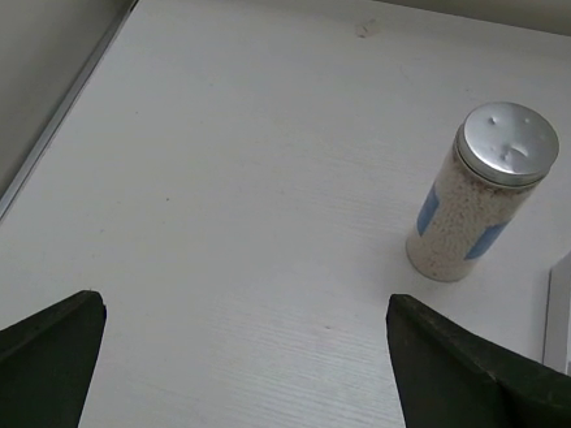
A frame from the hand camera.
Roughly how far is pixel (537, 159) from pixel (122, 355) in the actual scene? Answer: Close to 31.9 cm.
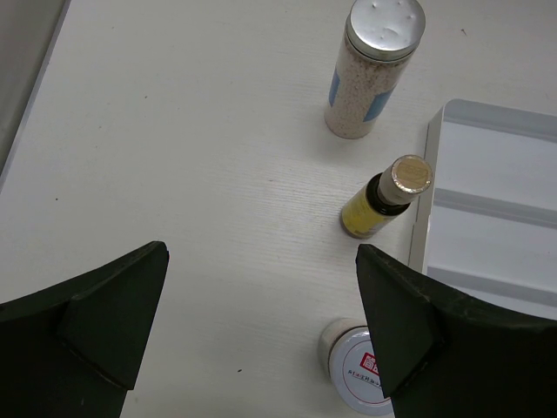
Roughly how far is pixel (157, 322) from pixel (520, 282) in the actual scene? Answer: Close to 37.6 cm.
